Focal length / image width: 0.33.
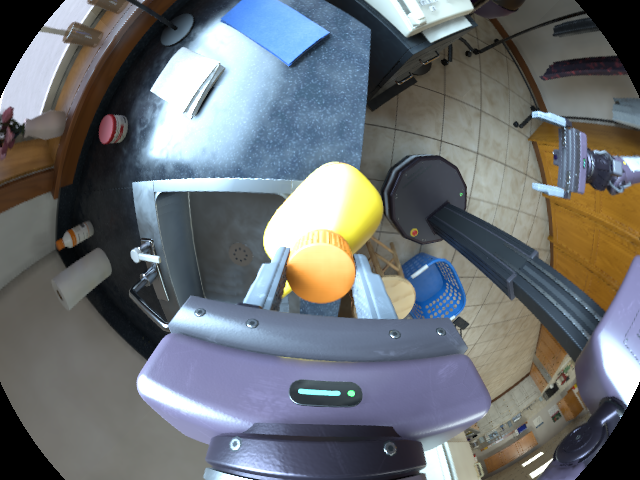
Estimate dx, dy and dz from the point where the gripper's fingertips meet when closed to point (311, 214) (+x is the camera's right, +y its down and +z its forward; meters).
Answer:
(-0.008, -0.039, 0.018)

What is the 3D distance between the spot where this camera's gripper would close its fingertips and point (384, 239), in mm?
1318

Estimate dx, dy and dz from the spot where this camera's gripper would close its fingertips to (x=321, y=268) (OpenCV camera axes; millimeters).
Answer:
(0, 2, -25)

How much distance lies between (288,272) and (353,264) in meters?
0.044

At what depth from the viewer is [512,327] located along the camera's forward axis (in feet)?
6.277

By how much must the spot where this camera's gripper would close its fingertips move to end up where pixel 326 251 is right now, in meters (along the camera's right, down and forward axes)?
(0.003, -0.010, -0.029)

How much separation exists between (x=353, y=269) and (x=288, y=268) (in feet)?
0.142

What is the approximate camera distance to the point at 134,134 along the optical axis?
0.326 metres

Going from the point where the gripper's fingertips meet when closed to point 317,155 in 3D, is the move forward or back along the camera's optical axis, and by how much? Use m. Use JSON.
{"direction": "forward", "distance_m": 0.204}

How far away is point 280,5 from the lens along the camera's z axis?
0.228m

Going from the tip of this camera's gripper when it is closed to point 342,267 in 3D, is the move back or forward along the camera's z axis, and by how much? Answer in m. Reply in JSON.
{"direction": "back", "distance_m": 0.025}

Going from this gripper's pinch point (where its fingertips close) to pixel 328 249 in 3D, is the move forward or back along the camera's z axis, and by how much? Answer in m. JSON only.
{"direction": "back", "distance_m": 0.030}

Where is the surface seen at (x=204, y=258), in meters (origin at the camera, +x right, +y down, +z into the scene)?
(-0.378, 0.061, 0.619)

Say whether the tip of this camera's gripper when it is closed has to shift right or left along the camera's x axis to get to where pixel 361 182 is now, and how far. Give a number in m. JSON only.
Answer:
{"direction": "right", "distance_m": 0.041}

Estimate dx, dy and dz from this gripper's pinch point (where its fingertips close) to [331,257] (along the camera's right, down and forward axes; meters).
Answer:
(0.007, -0.006, -0.028)

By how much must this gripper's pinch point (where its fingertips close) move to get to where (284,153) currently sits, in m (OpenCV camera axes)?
(-0.067, -0.178, 0.203)

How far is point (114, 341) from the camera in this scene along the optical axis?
465 millimetres

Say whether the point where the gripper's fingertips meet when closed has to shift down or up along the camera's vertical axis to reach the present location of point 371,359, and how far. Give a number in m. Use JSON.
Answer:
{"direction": "down", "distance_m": 0.021}

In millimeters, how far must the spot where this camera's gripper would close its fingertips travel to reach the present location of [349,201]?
61

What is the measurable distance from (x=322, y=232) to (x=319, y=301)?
0.050 meters
